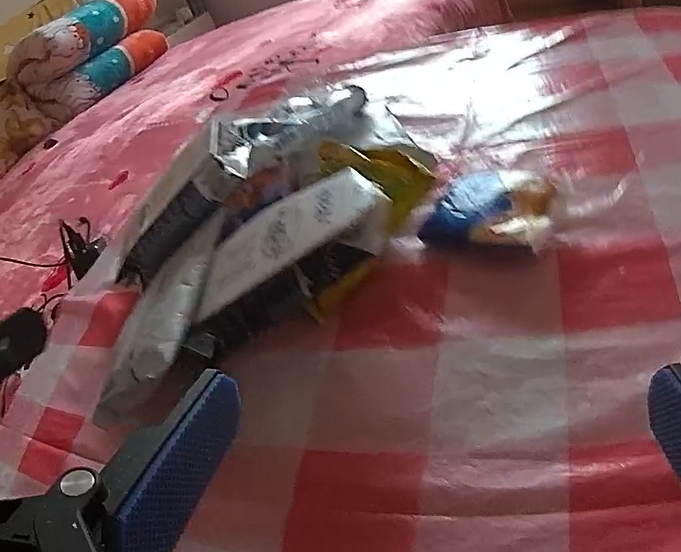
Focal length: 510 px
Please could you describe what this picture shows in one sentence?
A gripper with blue-padded fingers is above a shiny red-and-white checked covering, on which there is a pile of packages and wrappers, with pink patterned fabric behind.
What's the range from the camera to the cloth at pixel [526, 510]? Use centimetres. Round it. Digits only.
16
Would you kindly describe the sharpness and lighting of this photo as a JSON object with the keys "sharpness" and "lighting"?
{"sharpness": "blurry", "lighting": "uneven, with bright glare on the shiny surface near the top"}
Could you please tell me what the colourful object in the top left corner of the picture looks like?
It looks like a rolled or folded piece of soft, padded fabric in orange, teal and white.
